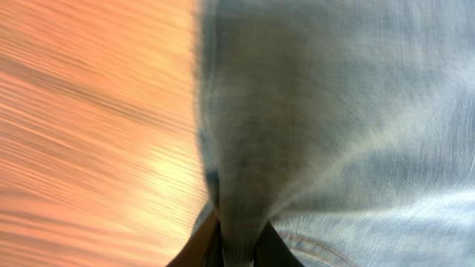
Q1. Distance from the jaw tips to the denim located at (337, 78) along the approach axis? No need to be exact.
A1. Something like 6 cm.

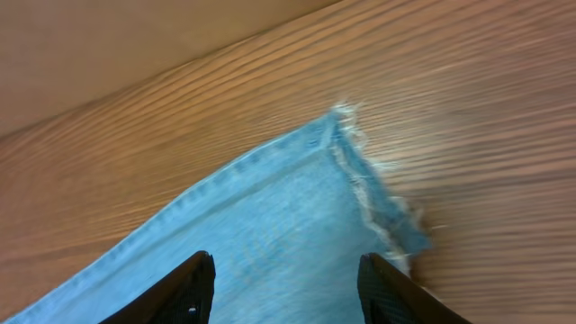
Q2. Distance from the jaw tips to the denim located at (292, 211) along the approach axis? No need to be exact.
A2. Something like 13 cm.

